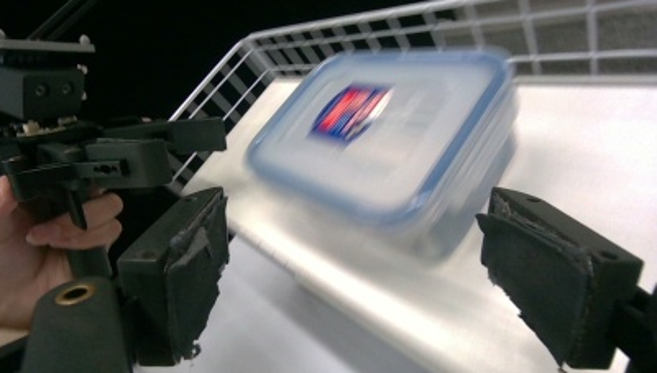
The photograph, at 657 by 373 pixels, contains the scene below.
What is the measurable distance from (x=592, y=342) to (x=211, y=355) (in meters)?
0.48

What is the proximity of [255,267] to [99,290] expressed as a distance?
46.8 cm

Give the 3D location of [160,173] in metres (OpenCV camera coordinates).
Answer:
(-0.093, -0.007, 0.196)

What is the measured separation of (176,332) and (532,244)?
0.249ft

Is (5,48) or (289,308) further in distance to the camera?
(289,308)

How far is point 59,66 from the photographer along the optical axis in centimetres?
22.2

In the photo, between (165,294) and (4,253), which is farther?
(4,253)

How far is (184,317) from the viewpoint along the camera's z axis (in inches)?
2.75

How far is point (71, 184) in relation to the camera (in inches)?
7.88

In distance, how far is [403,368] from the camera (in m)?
0.33

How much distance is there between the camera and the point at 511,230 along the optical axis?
8.4 cm

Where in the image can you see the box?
(388, 132)

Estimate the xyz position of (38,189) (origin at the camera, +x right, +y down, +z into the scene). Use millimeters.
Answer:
(-161, 2, 195)

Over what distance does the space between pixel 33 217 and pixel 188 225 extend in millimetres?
221

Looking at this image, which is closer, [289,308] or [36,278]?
[36,278]

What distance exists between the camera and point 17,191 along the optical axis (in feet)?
0.62

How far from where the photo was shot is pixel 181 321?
6.9cm

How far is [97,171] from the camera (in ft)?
0.65
